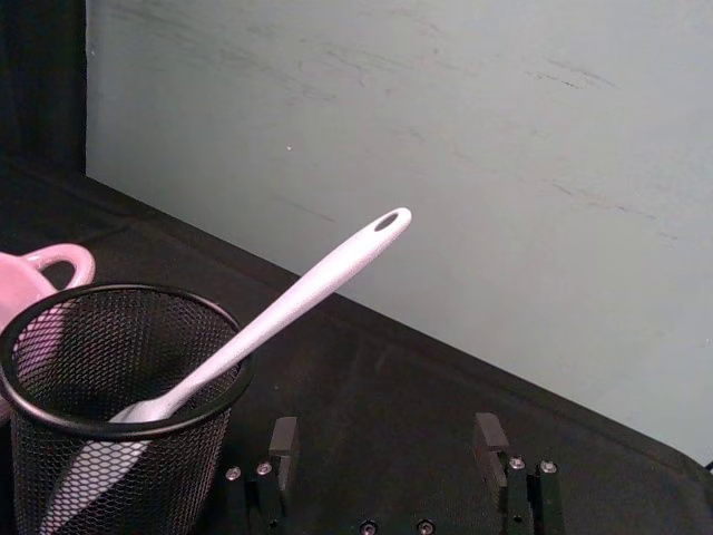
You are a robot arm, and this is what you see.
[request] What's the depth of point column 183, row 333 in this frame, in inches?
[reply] ~8.8 in
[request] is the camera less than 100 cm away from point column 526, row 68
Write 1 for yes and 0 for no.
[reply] 1
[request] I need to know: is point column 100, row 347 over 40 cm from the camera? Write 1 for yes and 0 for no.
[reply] 0
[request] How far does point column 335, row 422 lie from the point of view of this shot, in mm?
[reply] ~316 mm
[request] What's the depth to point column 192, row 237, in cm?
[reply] ~44.3 cm
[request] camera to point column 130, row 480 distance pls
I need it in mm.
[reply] ~159 mm
